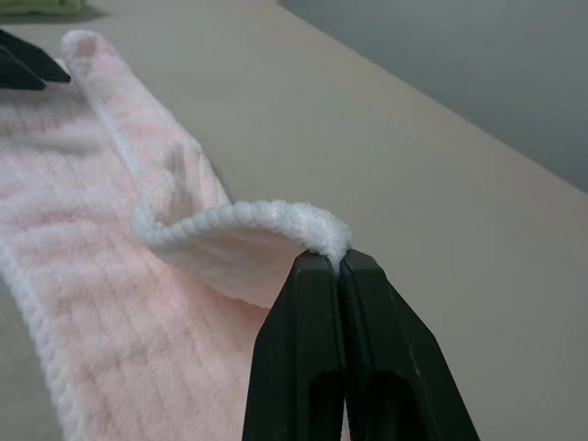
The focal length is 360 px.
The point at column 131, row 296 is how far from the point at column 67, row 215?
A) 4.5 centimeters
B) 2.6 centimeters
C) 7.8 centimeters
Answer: C)
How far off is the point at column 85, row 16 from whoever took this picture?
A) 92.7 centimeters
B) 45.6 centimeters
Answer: B)
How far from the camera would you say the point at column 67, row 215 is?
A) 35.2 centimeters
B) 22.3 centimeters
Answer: B)
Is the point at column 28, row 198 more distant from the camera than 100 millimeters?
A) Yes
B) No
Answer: A)
